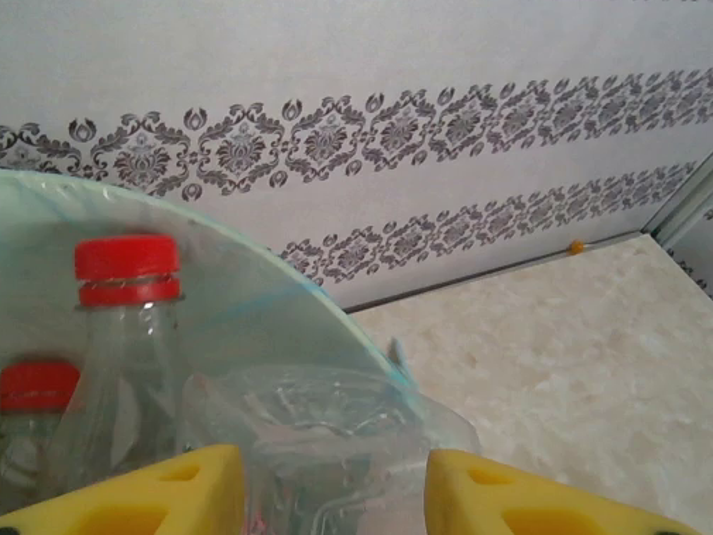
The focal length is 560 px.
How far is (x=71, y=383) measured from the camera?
0.214 meters

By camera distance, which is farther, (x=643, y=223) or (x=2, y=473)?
(x=643, y=223)

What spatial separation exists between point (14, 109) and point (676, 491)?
1.930 feet

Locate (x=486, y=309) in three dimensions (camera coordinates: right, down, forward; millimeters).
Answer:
(136, 45, 592)

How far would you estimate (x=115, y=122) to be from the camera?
0.283 m

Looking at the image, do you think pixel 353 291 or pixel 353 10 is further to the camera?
pixel 353 291

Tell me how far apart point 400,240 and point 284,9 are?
0.267 metres

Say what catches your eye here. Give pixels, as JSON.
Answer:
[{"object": "clear bottle", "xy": [326, 415]}]

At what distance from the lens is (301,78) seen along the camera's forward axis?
0.321 meters

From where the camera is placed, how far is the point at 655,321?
0.651m

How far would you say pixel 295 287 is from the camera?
6.46 inches

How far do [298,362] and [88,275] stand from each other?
6.7cm

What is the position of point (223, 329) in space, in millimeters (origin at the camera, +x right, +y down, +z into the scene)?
(-44, 20, 181)

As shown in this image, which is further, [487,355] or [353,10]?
[487,355]

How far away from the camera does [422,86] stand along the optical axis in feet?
1.229

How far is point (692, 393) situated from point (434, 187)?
0.371 meters

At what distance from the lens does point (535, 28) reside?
0.385m

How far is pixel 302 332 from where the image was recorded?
16.6 cm
